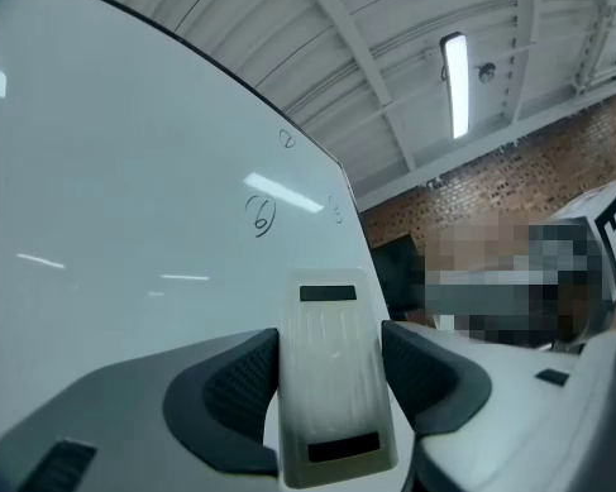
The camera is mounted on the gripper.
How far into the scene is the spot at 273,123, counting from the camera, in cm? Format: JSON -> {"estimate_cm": 35.3}
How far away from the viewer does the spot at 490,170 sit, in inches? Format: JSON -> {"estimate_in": 61.2}
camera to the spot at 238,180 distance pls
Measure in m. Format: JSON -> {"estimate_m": 0.228}
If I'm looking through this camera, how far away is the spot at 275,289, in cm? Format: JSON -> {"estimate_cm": 21.5}
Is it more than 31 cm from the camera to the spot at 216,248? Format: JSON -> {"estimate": false}
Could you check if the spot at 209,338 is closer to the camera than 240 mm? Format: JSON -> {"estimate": true}
